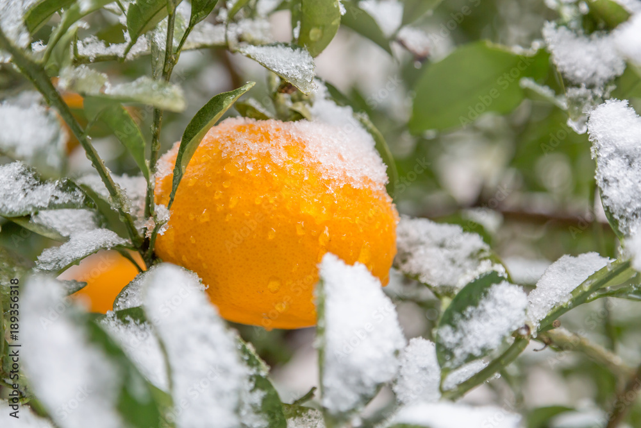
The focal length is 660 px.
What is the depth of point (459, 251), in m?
0.24
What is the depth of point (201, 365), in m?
0.15
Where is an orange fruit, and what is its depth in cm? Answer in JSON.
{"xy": [276, 214], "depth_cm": 18.6}
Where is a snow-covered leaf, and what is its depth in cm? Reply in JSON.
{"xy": [354, 336], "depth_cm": 15.3}
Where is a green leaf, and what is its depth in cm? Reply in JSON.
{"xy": [472, 85], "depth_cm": 26.4}
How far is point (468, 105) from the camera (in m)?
0.27
